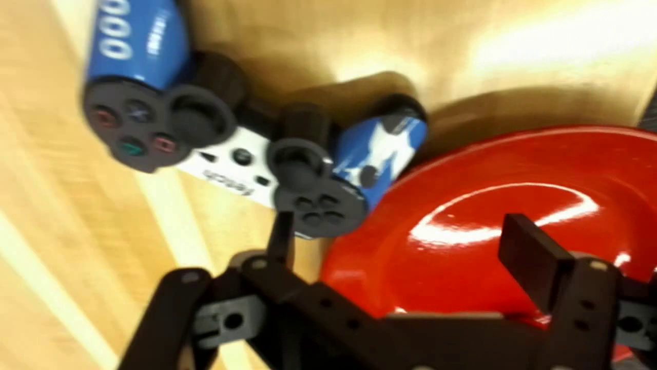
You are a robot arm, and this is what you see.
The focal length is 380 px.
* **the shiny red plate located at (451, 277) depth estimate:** 271 mm
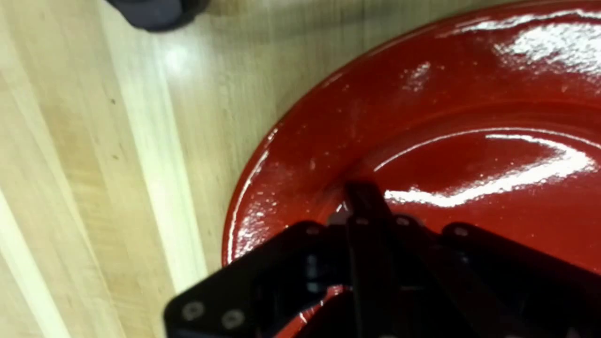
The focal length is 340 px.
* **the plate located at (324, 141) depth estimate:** 155 mm
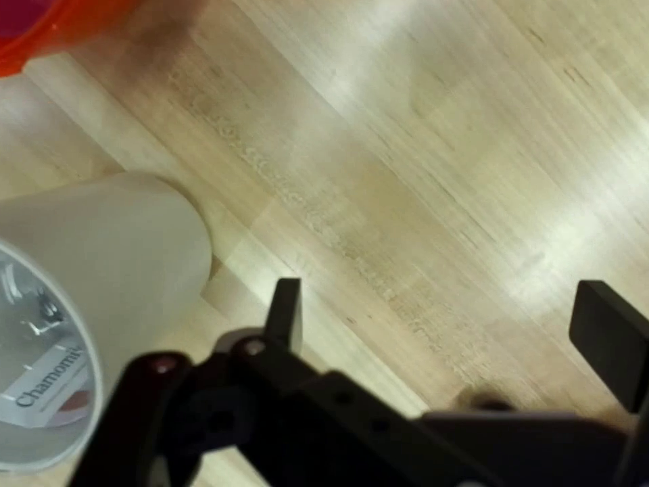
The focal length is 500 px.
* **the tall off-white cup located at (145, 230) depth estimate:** 221 mm
